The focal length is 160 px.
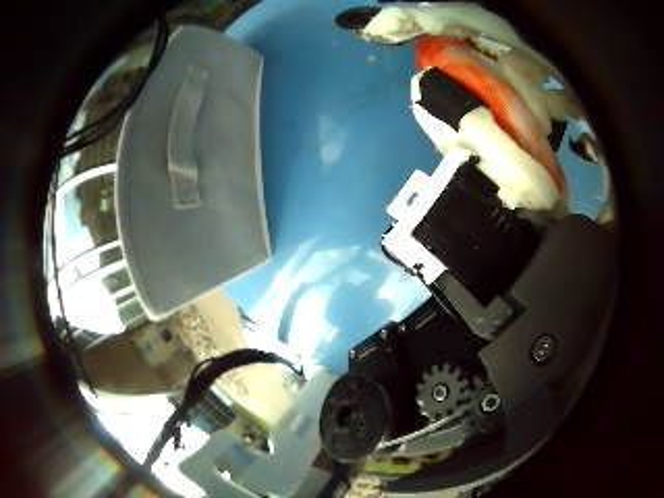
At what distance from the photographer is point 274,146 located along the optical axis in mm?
156

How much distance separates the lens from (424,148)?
103 millimetres

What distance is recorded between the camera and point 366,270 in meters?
0.15

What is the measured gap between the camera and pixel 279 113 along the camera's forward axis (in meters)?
0.14

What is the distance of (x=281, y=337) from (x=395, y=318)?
0.22m

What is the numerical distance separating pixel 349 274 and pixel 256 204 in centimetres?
13.5

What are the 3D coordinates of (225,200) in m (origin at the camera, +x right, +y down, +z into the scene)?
(-0.105, -0.045, 0.134)

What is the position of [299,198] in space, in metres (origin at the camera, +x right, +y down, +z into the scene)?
(-0.033, -0.050, 0.162)

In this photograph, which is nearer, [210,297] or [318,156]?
[318,156]

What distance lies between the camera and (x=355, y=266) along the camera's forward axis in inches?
6.25

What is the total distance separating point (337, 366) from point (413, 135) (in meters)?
0.33

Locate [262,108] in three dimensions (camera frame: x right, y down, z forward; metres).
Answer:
(-0.087, -0.173, 0.147)

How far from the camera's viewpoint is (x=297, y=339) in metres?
0.24

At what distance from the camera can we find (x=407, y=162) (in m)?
0.11

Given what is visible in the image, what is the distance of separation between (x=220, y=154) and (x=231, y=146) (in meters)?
0.02

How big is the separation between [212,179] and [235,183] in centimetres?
2.7

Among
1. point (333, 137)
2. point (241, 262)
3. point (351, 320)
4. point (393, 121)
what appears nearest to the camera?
point (393, 121)

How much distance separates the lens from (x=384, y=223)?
13.5cm

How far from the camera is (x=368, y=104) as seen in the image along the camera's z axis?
108 millimetres

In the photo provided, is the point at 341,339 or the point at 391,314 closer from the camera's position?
the point at 391,314

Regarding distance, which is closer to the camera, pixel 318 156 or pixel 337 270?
pixel 318 156

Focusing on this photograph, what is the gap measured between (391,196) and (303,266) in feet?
0.41

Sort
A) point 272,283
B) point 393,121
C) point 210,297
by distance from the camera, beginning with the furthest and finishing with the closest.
point 210,297 → point 272,283 → point 393,121
